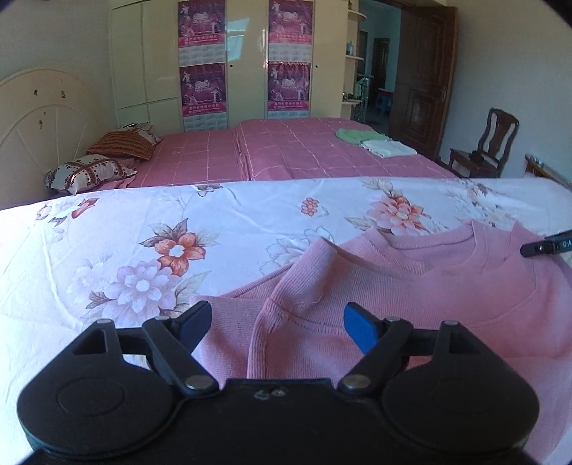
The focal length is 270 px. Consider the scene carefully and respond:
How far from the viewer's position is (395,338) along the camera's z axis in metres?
0.082

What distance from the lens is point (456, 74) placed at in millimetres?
1982

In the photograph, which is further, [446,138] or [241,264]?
[446,138]

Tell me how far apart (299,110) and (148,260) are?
2334 mm

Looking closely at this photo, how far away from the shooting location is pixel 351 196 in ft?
1.171

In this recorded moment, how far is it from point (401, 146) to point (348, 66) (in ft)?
5.251

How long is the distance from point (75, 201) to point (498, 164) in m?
2.827

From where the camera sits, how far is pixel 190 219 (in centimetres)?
30.0

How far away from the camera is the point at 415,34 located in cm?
215.2

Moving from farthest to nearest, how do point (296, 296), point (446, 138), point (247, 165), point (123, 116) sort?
point (446, 138)
point (123, 116)
point (247, 165)
point (296, 296)

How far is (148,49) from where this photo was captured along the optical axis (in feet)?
5.010

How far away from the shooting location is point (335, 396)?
0.055 m

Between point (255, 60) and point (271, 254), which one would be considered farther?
point (255, 60)

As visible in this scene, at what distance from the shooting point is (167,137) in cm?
159.7

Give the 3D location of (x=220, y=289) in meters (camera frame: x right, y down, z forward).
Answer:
(-0.052, 0.041, 0.226)

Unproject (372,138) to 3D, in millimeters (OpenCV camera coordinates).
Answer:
(523, -585, 1357)

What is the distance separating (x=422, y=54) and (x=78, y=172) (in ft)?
11.293

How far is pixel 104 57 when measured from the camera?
1.353m

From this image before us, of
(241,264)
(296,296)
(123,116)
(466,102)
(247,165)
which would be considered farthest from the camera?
(466,102)

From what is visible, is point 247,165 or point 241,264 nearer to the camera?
point 241,264

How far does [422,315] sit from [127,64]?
96.41 inches

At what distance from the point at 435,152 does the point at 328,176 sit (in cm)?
235.4

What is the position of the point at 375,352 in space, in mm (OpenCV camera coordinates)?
(30, 34, 73)
